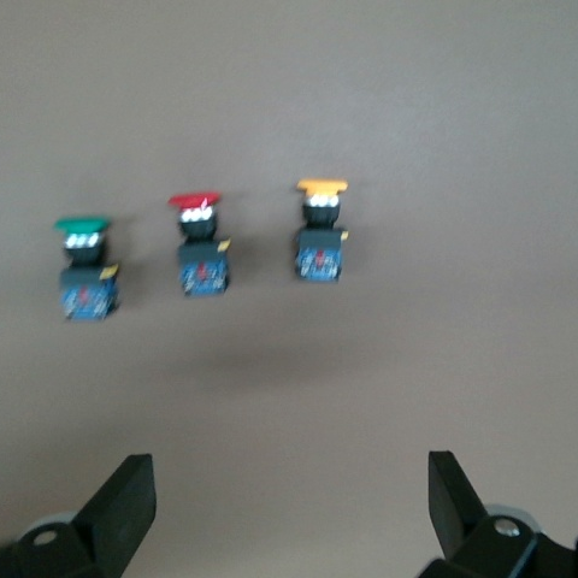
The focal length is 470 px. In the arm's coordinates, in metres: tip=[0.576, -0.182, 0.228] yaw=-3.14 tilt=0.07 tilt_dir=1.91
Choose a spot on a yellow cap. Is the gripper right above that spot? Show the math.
Yellow cap: at (328, 187)
Spot straight below the gripper: (300, 310)
Offset right in the picture ~ 0.023 m
Offset up in the picture ~ 0.103 m
Picture right, in the arm's axes = (cos(yaw), sin(yaw)) = (cos(-3.14), sin(-3.14)) = (-1.000, -0.002)
Picture up, in the arm's axes = (-sin(yaw), cos(yaw)) = (0.002, -1.000)
Move = offset right * picture right + offset up * picture up = 0.023 * (-1.000, -0.002) + 0.103 * (0.002, -1.000) = (-0.023, -0.103) m
New position = tip + move = (0.576, -0.182) + (-0.023, -0.103) = (0.553, -0.285) m
Distance to move = sqrt((-0.023)**2 + (-0.103)**2) = 0.106 m
Lined up (within 0.02 m)? 0.106 >= 0.02, so no
